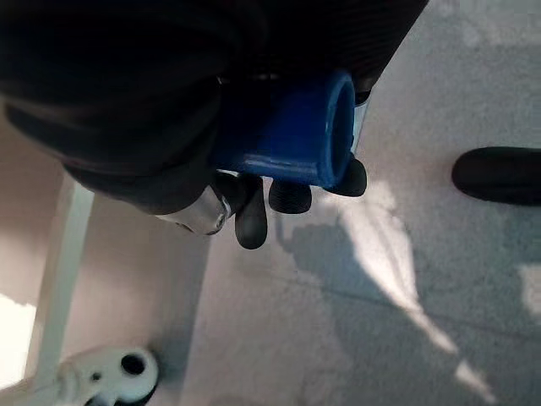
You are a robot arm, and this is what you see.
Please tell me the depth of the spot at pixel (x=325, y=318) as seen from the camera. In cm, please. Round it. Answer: Estimated at 40 cm.
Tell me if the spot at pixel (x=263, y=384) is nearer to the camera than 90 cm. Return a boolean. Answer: true
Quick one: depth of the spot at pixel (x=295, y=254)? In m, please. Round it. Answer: It's roughly 0.42 m from the lens.
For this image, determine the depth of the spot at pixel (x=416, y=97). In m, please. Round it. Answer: 0.39 m, roughly.
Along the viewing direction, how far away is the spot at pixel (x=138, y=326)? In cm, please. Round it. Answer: 52 cm, roughly.
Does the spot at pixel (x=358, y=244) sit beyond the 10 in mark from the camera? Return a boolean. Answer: true
